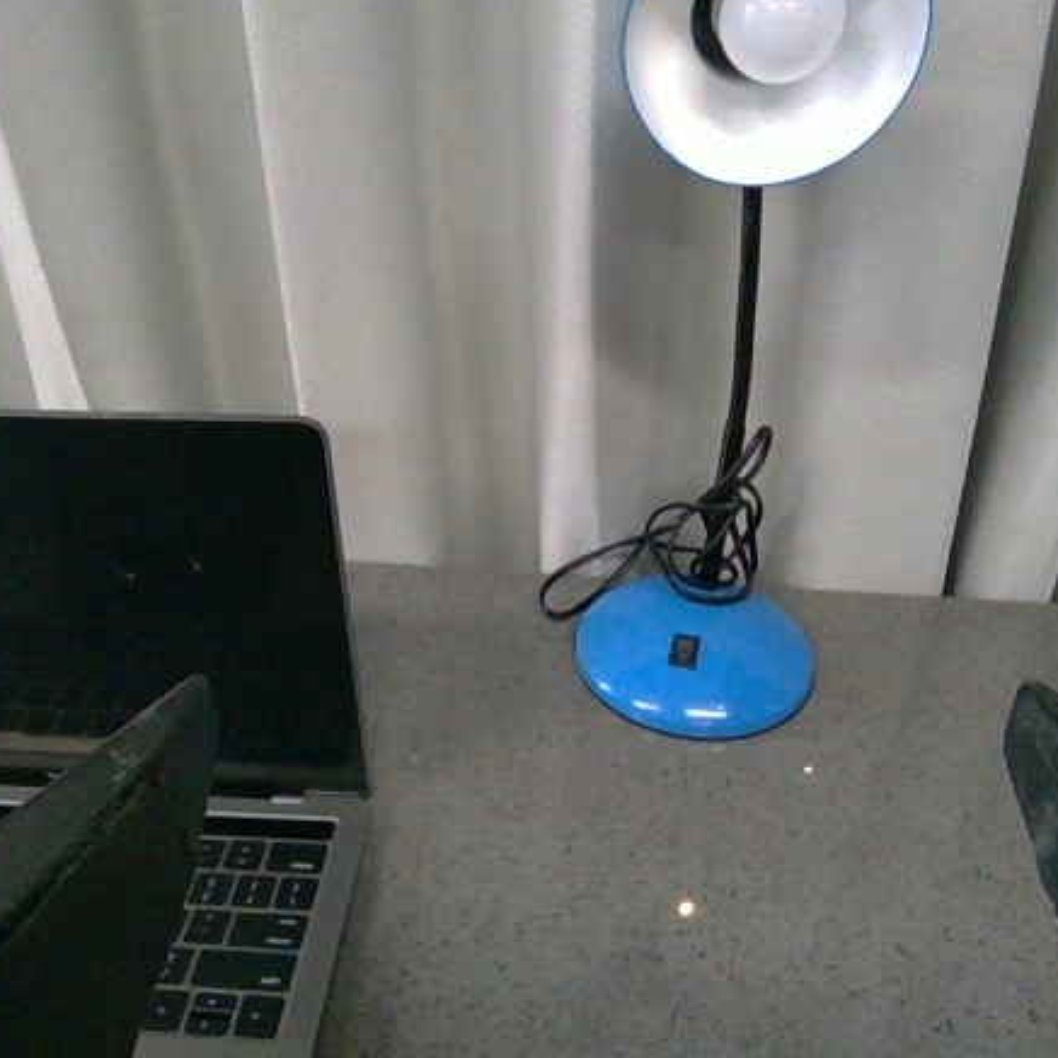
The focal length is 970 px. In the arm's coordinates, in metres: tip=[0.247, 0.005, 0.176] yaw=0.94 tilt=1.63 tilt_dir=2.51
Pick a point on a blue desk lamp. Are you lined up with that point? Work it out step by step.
Blue desk lamp: pixel (780, 15)
Where the gripper would land if lowered vertically: below the image
Error right in the image ≈ 0.094 m
Error up in the image ≈ 0.330 m
Image right, in the arm's axes = (cos(yaw), sin(yaw)) = (cos(0.94), sin(0.94)) = (0.590, 0.808)
Image up, in the arm's axes = (-sin(yaw), cos(yaw)) = (-0.808, 0.590)
Move = error right × image right + error up × image up = 0.094 × (0.590, 0.808) + 0.330 × (-0.808, 0.590) = (-0.211, 0.271) m
New position = tip + move = (0.247, 0.005) + (-0.211, 0.271) = (0.036, 0.276) m
Distance to move = √((-0.211)² + 0.271²) = 0.343 m
Lined up (within 0.02 m)? 0.343 ≥ 0.02, so no
